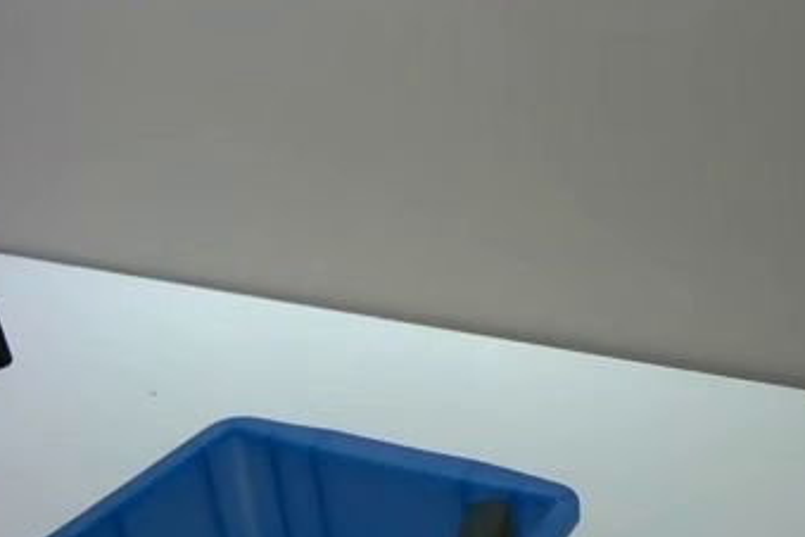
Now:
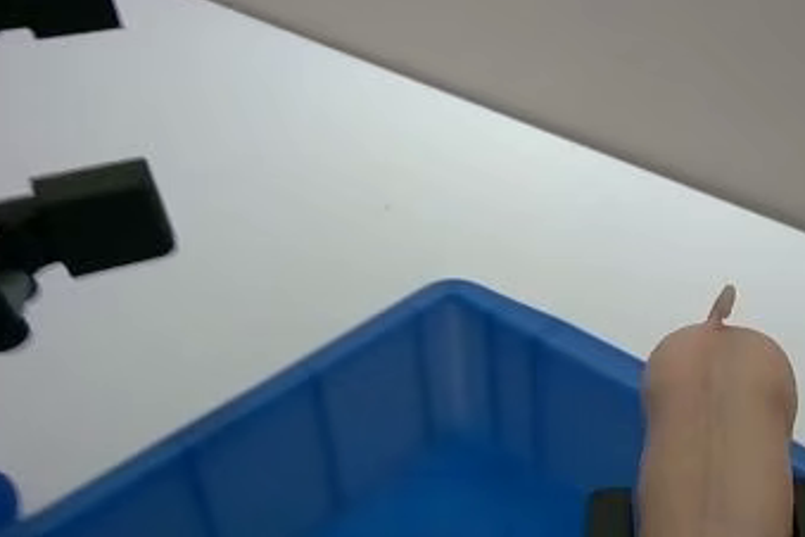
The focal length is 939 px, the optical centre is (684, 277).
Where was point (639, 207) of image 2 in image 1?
[400, 353]
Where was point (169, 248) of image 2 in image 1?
[5, 363]
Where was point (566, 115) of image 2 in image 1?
[322, 287]
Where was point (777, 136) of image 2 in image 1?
[510, 270]
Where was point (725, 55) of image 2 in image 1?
[453, 211]
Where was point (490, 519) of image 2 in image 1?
out of view
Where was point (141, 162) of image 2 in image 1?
out of view
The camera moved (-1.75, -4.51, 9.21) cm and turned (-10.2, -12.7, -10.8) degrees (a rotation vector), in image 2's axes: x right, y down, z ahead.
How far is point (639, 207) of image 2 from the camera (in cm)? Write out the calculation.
Same point in image 1: (400, 353)
Lens distortion: small
Corrected for the turn = (400, 353) rotated by (10.2, 12.7, 10.8) degrees = (621, 152)
Disparity in y = 152 − 207 = -55 px
Pixels from centre = 152 − 277 = -125 px
Depth = (focal length × move down − pixels from centre × move ahead) / disparity = (939 × (-4.51) − (-125) × 9.21) / (-55) = (-4234.89 − (-1151.25)) / (-55) = -3083.64 / (-55) = 56.1 cm
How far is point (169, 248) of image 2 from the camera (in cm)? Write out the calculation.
Same point in image 1: (5, 363)
Lens distortion: too large to triangulate
Depth by eye ≈ 17.3 cm
